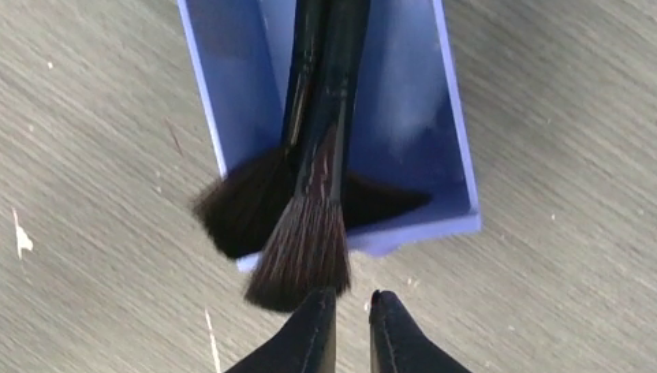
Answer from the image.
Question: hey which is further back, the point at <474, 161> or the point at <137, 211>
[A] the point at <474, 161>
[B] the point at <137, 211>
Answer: [B] the point at <137, 211>

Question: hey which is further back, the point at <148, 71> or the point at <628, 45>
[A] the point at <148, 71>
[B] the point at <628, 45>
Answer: [A] the point at <148, 71>

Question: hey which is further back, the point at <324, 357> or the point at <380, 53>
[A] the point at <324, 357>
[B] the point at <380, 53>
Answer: [B] the point at <380, 53>

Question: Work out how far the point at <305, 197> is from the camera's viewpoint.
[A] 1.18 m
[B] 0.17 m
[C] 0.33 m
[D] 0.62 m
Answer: [B] 0.17 m

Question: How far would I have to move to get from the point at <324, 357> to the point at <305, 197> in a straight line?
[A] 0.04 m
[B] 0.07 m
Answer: [B] 0.07 m

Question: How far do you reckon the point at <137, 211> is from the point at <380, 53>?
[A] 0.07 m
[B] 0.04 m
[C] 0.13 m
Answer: [C] 0.13 m

